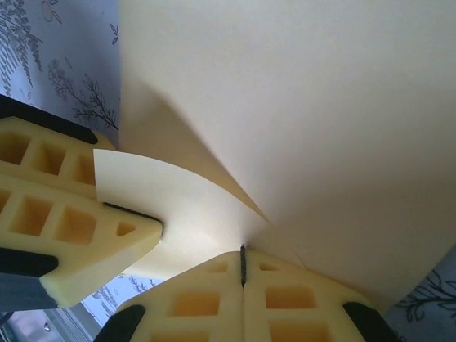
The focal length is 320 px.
To reach the paper at pixel x=332, y=74, the hand has to go right.
Aiming the end effector at the paper at pixel x=332, y=74 requires, in the camera image, a move up.
